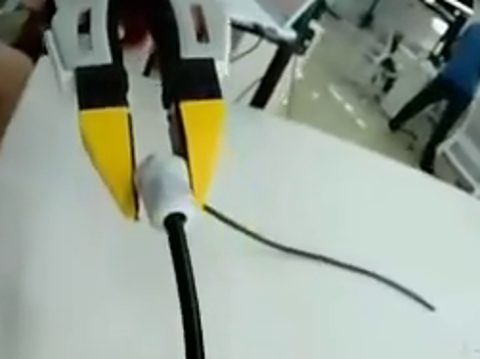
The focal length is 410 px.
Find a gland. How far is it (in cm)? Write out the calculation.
Position in the image: (167, 191)
Endpoints: (138, 196), (188, 185)
Size in the image = √((188 - 138)² + (196 - 185)²) = 51 px
Actual size ≈ 2.0 cm
Distance from the camera = focal length · actual size / size in the image = 410 · 2.0 / 51 = 16.1 cm
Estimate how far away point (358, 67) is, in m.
4.290
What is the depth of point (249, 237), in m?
0.418
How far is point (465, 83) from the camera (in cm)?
255.6
